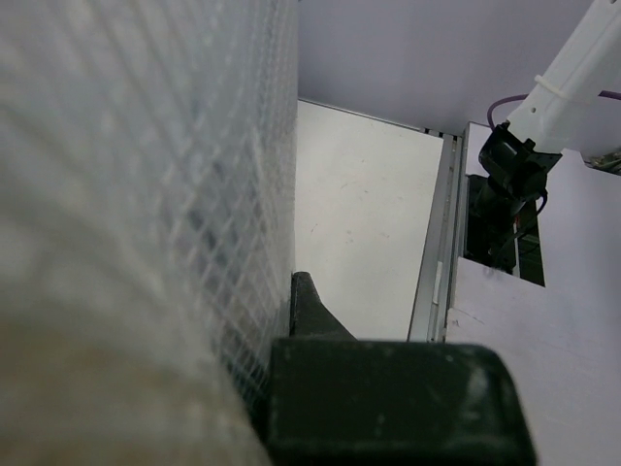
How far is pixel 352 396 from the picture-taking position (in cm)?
3.1

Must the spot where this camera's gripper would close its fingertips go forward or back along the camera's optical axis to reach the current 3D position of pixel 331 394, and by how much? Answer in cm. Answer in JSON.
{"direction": "back", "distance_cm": 11.8}

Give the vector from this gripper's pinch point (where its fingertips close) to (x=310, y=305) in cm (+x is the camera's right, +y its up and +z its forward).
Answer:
(0.7, -0.2, -4.4)

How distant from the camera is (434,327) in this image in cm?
45.4

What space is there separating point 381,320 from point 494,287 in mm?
170

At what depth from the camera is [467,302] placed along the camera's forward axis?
478 mm

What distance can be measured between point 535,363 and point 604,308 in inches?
6.37

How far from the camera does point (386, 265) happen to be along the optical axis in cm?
51.1

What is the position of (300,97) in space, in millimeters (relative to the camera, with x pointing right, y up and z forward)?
(-6, 314, 859)

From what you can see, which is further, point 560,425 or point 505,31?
point 505,31

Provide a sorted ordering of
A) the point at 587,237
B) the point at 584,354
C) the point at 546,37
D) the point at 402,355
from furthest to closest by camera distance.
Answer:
the point at 546,37 > the point at 587,237 > the point at 584,354 > the point at 402,355

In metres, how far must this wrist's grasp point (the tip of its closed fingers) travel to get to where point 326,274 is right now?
0.346

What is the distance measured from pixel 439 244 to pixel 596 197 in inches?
13.78

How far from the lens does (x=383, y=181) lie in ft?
2.095

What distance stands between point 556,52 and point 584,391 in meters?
0.569

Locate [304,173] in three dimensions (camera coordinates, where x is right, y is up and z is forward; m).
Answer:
(0.002, 0.105, 0.633)

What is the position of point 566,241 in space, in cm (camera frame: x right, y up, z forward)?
(40.8, -0.7, 58.5)

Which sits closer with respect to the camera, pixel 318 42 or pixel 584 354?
pixel 584 354

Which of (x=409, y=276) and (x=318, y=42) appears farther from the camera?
(x=318, y=42)

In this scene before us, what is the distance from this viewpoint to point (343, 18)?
2.396 ft

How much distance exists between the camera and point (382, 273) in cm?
50.2

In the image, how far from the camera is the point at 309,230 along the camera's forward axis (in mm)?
543

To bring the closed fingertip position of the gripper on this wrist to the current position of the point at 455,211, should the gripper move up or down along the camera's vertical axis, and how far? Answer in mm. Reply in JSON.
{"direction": "up", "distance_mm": 58}

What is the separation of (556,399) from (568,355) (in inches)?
2.59

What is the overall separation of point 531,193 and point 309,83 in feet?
1.714

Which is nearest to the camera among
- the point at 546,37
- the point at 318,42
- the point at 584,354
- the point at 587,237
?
the point at 584,354

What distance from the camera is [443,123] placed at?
2.631 feet
